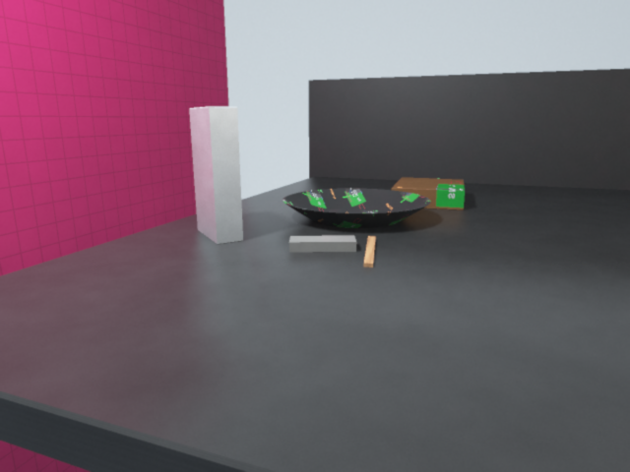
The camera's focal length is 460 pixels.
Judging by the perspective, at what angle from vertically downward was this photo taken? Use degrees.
76°

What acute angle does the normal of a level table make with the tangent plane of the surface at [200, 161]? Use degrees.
0°

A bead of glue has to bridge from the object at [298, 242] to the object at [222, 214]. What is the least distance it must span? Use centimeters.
5.6cm

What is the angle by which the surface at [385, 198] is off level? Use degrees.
35°

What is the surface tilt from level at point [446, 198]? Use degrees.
90°

